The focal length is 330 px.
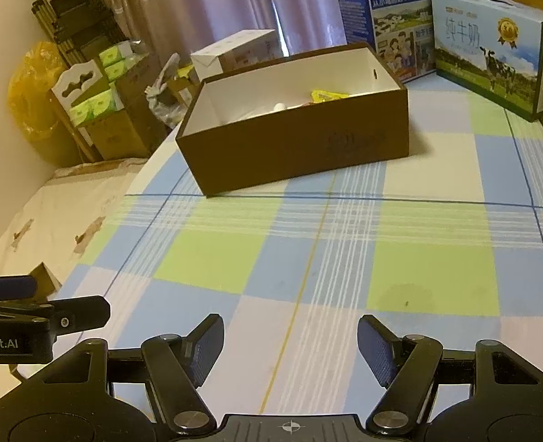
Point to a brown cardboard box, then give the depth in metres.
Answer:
(296, 148), 0.488 metres

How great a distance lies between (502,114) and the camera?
1.686 ft

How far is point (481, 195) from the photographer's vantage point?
1.319ft

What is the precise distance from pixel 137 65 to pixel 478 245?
144.3 centimetres

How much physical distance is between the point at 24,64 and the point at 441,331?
1.896 metres

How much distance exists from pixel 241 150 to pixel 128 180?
0.916 metres

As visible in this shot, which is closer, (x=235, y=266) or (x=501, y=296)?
(x=501, y=296)

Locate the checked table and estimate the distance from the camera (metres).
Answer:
[428,262], 0.358 metres

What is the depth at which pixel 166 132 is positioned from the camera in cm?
148.8

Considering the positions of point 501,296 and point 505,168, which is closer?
point 501,296

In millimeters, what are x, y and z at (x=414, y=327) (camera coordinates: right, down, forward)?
(143, 106, 307)

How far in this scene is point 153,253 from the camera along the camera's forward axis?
493 mm

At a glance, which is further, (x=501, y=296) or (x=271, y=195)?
(x=271, y=195)

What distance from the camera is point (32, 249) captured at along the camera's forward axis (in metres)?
1.150

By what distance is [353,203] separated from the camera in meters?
0.459

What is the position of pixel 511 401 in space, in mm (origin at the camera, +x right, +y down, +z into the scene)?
(50, 37, 50)

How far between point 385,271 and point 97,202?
3.883 feet

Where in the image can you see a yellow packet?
[328,94]

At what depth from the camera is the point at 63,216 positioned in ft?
4.074

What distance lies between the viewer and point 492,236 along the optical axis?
0.353 meters
